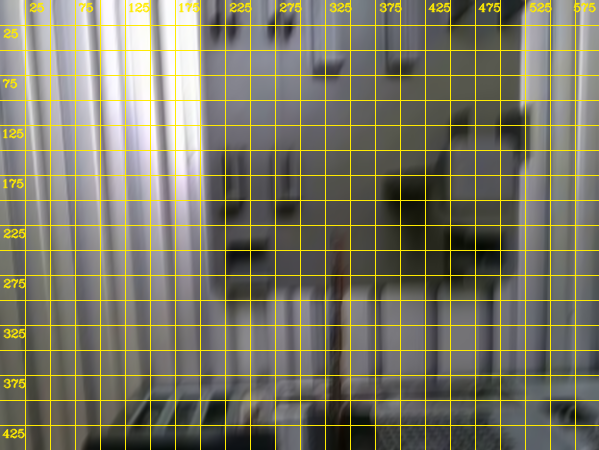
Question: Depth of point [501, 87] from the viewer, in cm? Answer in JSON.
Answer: {"value_cm": 38}

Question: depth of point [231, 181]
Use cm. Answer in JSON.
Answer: {"value_cm": 35}

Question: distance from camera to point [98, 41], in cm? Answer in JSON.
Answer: {"value_cm": 37}

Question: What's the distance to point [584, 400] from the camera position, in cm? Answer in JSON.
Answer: {"value_cm": 37}

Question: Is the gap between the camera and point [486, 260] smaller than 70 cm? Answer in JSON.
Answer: {"value": true}

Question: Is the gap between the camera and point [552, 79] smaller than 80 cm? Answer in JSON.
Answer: {"value": true}

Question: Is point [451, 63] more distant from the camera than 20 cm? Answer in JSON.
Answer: {"value": true}

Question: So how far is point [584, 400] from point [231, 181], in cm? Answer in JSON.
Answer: {"value_cm": 28}

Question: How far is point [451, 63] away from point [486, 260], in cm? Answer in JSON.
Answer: {"value_cm": 13}

